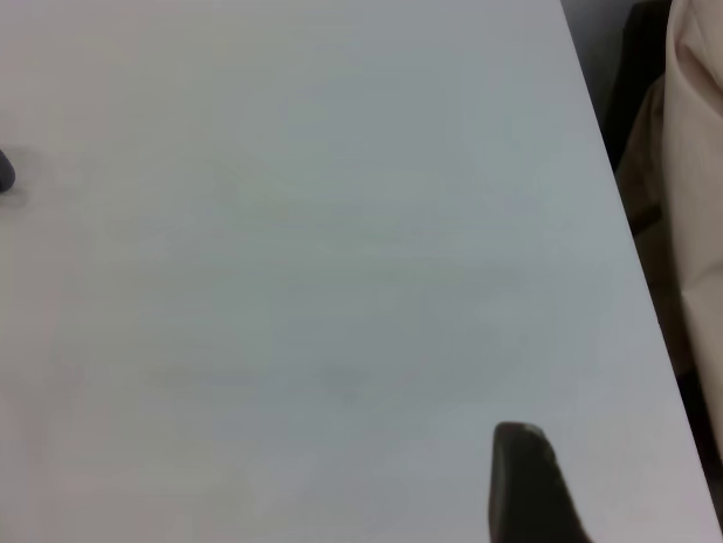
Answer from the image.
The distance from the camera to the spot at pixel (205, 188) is 0.582 m.
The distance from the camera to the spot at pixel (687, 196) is 0.643 m.
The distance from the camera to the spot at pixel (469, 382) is 0.504 m.
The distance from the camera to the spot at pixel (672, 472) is 0.477 m.
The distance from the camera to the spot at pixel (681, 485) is 0.473 m.
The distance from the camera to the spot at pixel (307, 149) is 0.610 m.
